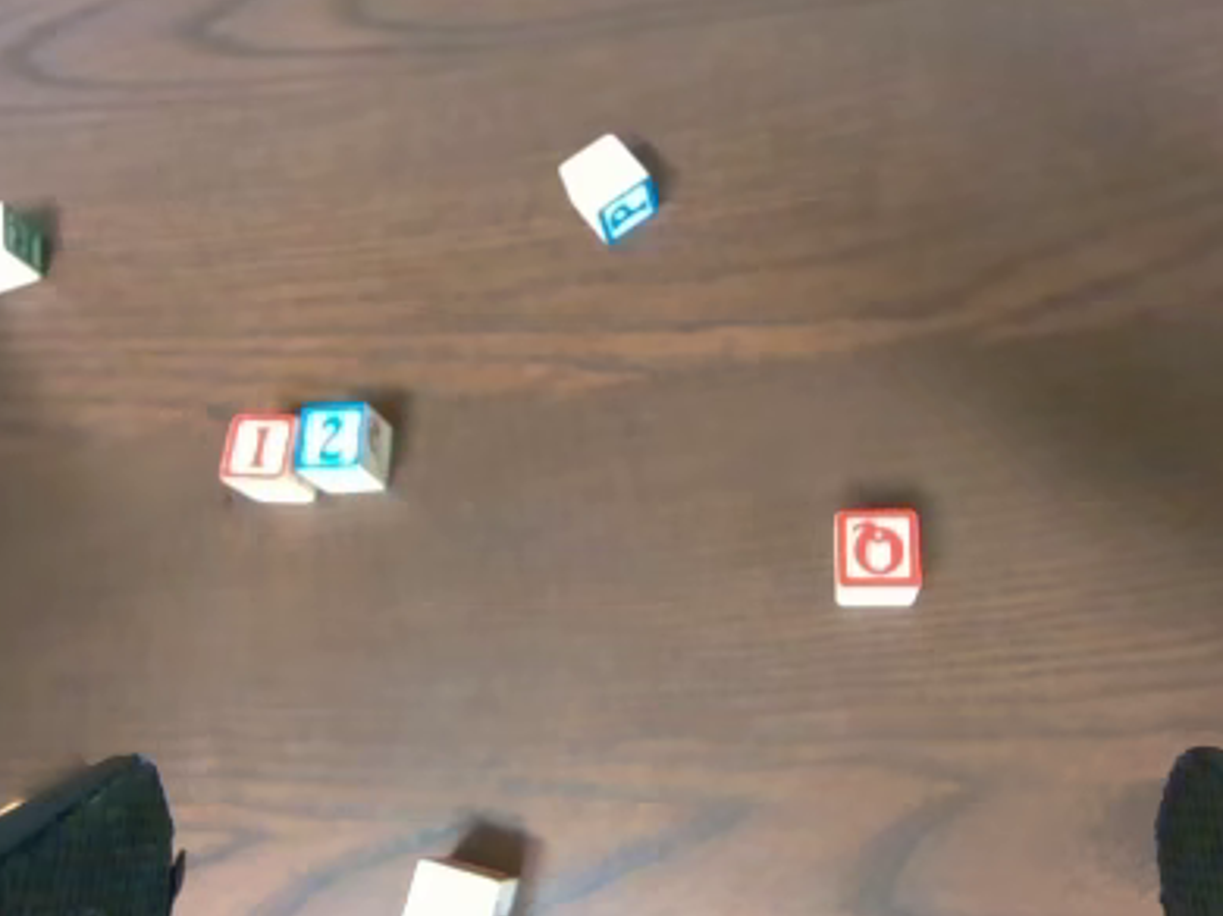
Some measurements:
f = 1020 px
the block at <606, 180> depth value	45.1 cm
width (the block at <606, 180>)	3.5 cm
